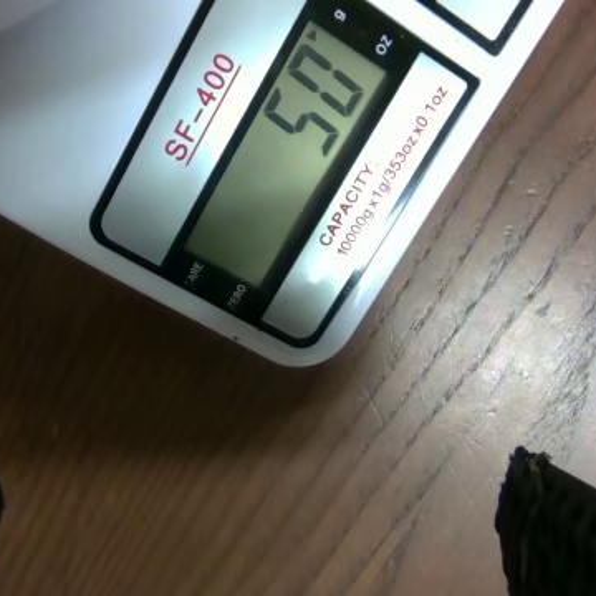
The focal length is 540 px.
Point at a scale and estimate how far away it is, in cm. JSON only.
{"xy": [222, 141], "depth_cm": 11.2}
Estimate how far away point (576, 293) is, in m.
0.14
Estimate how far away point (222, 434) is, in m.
0.15
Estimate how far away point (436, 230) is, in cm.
13.4
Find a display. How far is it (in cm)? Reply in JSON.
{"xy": [310, 115], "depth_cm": 11.2}
